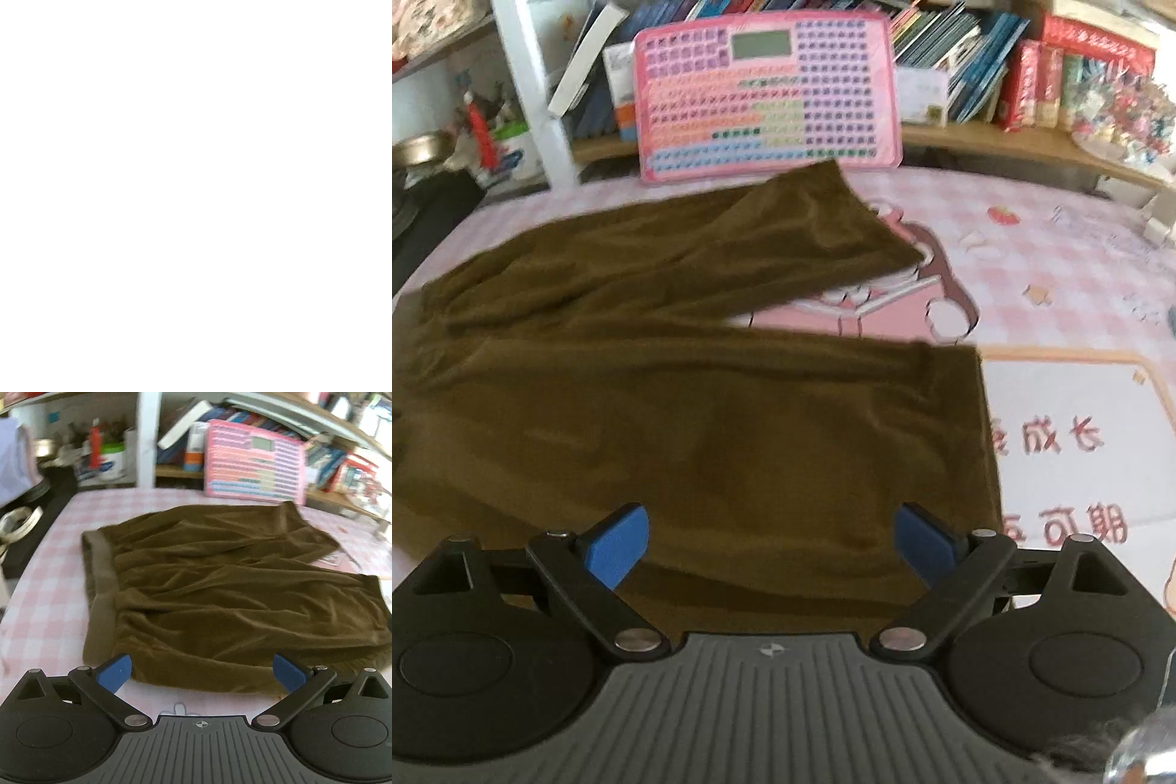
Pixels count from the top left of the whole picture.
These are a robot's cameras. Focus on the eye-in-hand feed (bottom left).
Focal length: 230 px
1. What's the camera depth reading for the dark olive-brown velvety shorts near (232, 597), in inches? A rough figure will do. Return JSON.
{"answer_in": 12}
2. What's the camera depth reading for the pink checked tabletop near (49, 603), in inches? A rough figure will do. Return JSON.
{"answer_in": 11}
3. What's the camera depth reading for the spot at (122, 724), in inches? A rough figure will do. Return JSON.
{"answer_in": 2}
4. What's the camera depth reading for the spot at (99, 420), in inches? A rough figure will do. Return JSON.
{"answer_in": 21}
